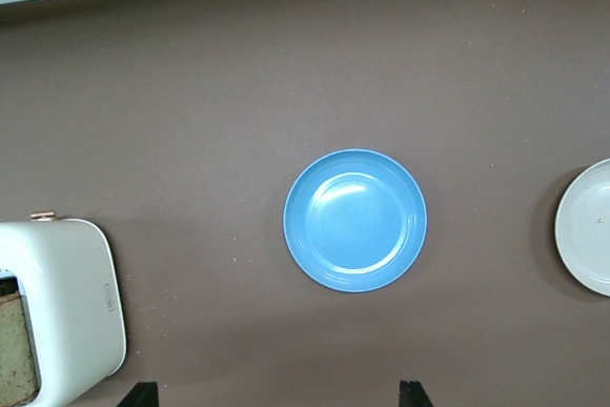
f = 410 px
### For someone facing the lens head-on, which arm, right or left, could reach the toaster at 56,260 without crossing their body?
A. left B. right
B

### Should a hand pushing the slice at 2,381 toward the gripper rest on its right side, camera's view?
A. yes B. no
B

